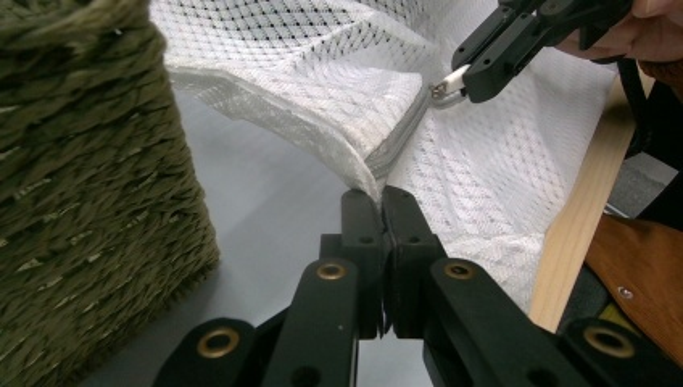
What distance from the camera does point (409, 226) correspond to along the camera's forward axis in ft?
0.281

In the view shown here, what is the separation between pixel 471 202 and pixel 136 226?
16.3 centimetres

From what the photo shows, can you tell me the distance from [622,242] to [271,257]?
0.318 m

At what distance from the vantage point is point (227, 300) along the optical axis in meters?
0.142

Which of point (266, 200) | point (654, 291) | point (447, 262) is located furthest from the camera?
point (654, 291)

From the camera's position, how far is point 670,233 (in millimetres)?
328

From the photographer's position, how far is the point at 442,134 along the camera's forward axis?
206 mm

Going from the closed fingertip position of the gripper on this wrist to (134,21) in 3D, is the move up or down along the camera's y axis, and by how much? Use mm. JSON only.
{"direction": "up", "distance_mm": 34}

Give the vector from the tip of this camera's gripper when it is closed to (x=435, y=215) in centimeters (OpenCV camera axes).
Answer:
(3.8, 0.4, 6.6)

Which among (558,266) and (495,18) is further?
(558,266)

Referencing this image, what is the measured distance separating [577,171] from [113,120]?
284 mm

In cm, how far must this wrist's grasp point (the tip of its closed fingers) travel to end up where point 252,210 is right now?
7.5

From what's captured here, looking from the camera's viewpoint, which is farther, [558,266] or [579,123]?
[579,123]

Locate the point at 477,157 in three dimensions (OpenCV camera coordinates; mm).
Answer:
(83, -22, 214)

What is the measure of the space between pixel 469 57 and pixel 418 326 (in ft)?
0.462

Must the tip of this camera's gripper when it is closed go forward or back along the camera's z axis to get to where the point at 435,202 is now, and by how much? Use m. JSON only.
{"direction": "forward", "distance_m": 0.069}

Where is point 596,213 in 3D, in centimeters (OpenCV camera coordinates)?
(17.5, 1.4, 23.8)

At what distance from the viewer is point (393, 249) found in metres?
0.079

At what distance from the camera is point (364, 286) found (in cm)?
7.8

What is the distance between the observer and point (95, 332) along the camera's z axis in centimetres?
10.5

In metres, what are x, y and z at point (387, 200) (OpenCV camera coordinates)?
(0.013, 0.002, 0.100)

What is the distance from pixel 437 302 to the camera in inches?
2.64

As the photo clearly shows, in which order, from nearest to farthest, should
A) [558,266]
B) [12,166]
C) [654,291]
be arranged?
1. [12,166]
2. [558,266]
3. [654,291]

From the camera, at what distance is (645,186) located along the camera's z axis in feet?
4.866

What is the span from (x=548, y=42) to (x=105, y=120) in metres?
0.184

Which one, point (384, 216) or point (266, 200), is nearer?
point (384, 216)

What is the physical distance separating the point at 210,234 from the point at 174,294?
30 millimetres
